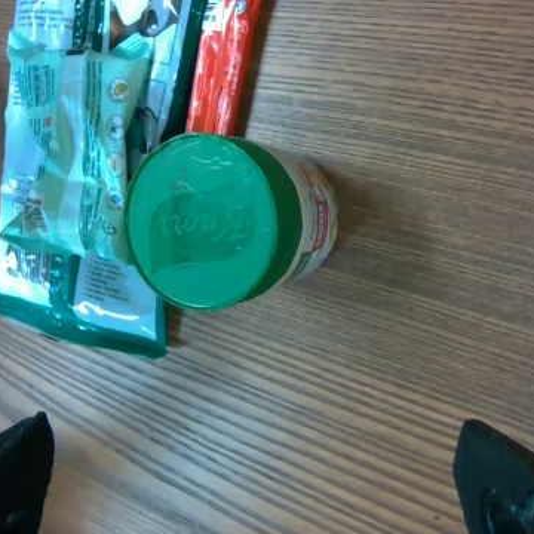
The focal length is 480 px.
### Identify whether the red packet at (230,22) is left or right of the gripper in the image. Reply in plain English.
To line up with the red packet at (230,22), the gripper must shift left.

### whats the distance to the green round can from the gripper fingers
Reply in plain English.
Distance from the fingertips to the green round can: 96 mm.

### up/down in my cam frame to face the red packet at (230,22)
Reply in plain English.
In the camera picture, the vertical way to aim at the red packet at (230,22) is up.

